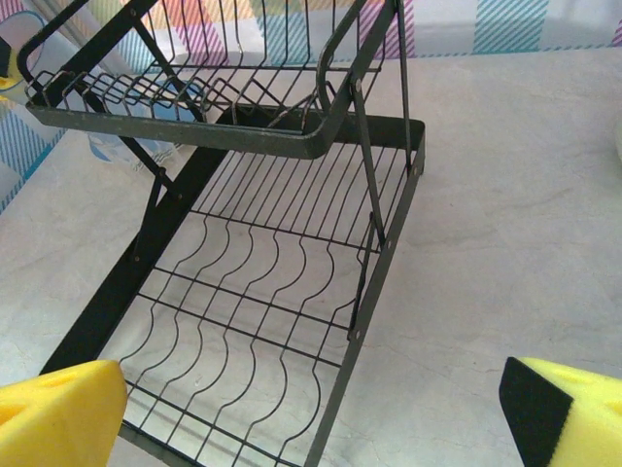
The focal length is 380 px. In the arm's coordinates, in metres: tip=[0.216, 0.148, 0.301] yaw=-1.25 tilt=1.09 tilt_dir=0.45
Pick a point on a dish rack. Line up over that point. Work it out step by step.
Dish rack: at (231, 311)
Where the gripper would land: (395, 466)
Gap right in the picture ~ -0.166 m
Gap up in the picture ~ 0.159 m
Picture right, in the arm's axes = (cos(yaw), sin(yaw)) = (cos(-1.25), sin(-1.25)) = (0.315, -0.949)
Picture up, in the arm's axes = (-sin(yaw), cos(yaw)) = (0.949, 0.315)
Move = gap right * picture right + gap up * picture up = -0.166 * (0.315, -0.949) + 0.159 * (0.949, 0.315) = (0.099, 0.208) m
New position = tip + move = (0.216, 0.148) + (0.099, 0.208) = (0.315, 0.356) m
Length of the move = sqrt(0.099**2 + 0.208**2) = 0.230 m
Lined up already (within 0.02 m)? 0.230 >= 0.02, so no
